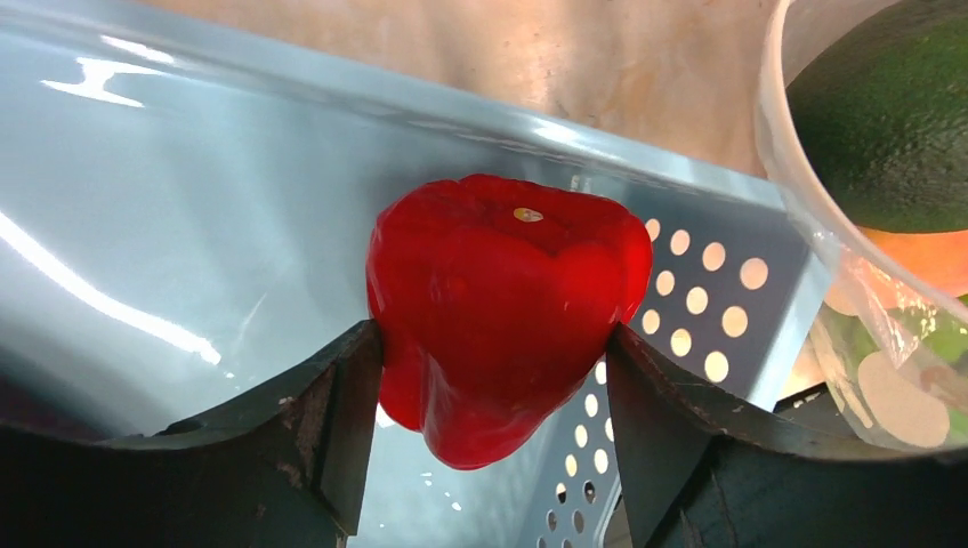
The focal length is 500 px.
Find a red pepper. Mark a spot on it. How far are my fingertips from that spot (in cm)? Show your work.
Where the fingertips would meet: pixel (492, 338), depth: about 14.9 cm
Red pepper: pixel (509, 262), depth: about 10.6 cm
Ahead = object depth - fingertip depth = 10.6 - 14.9 = -4.3 cm
Right of the fingertips: about 0.4 cm
Down from the fingertips: about -2.2 cm
Distance = sqrt(ahead^2 + right^2 + down^2) = sqrt((-4.3)^2 + 0.4^2 + (-2.2)^2) = 4.8 cm
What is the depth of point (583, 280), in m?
0.108
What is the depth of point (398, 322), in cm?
12.5
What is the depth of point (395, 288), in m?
0.122
